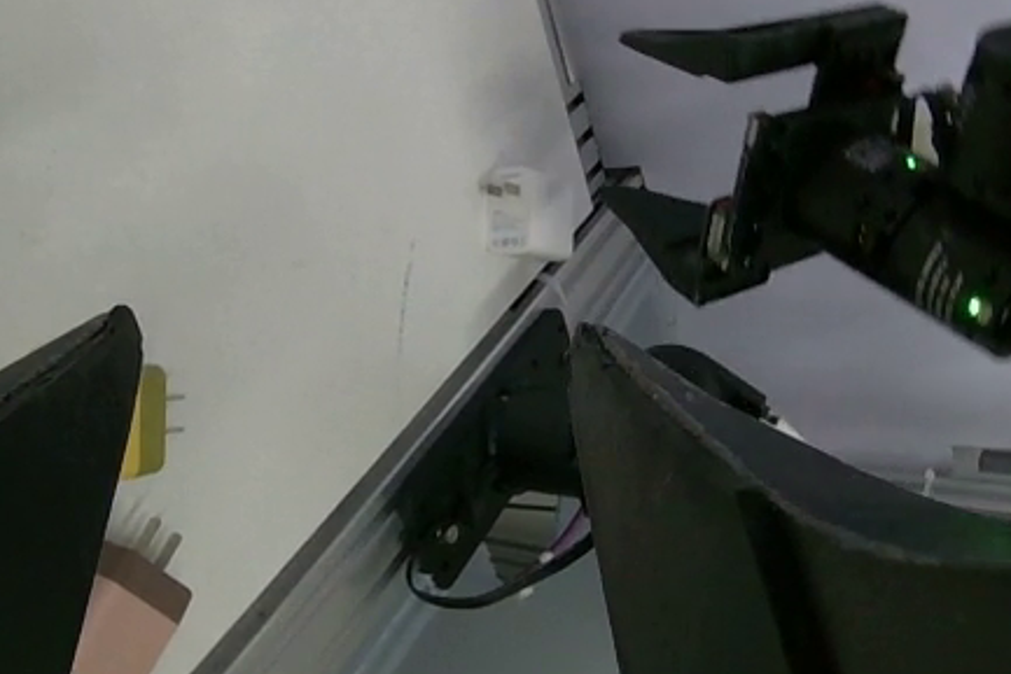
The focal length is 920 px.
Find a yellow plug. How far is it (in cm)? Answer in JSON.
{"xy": [155, 420], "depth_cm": 34.5}
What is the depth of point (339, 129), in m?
0.473
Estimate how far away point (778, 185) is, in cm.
40.8
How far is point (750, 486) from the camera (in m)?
0.081
